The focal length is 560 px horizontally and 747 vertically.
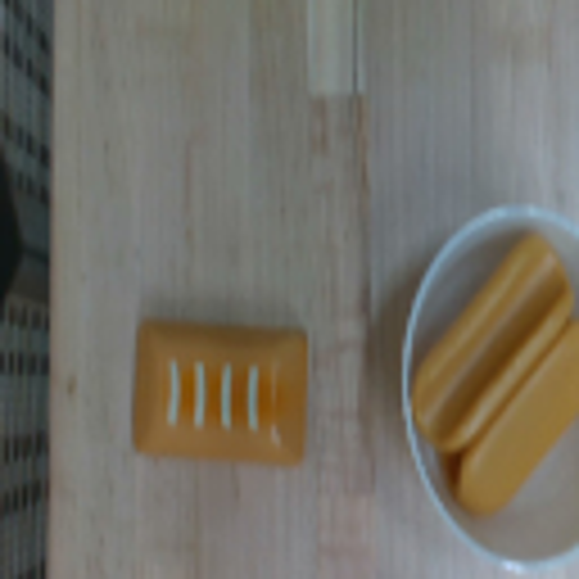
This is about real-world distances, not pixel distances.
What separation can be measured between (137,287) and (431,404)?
171 mm

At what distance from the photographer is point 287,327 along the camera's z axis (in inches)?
12.38

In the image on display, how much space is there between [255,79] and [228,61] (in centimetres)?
1.8

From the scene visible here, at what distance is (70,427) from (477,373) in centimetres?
22.5

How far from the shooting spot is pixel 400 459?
30.2cm

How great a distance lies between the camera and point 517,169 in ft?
1.004

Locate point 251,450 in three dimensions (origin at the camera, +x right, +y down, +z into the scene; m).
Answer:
(-0.021, 0.065, 0.299)

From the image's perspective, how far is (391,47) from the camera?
31.7cm

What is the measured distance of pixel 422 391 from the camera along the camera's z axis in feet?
0.916

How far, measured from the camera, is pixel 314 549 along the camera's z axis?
30.4cm

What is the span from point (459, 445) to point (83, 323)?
213mm

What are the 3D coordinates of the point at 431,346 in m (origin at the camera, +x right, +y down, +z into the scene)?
(0.076, 0.023, 0.300)

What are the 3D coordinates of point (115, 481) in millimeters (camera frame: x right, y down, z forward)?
(-99, 82, 319)

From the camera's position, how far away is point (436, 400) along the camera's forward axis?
0.278 meters

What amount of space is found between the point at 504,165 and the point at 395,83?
68mm

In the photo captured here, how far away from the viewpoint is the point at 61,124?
33.4cm

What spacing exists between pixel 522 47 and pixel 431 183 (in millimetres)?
74

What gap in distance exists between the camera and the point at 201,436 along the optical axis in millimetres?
299
